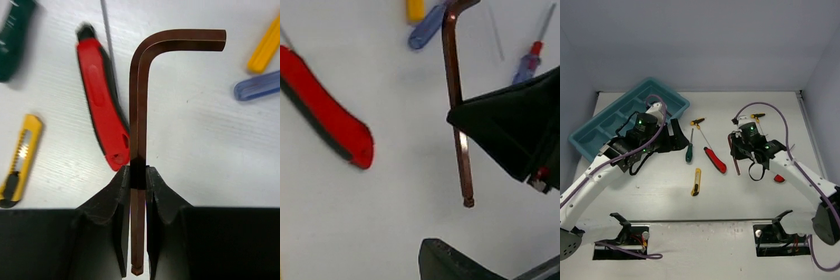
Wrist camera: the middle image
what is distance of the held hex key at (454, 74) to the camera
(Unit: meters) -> Approx. 0.357 m
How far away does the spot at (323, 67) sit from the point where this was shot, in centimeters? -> Approx. 42.0 cm
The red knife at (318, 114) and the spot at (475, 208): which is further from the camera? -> The spot at (475, 208)
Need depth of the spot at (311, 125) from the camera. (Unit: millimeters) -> Approx. 406 mm
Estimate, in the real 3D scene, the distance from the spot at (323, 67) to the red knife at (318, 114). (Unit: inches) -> Approx. 2.1 in
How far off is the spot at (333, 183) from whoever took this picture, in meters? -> Approx. 0.417 m
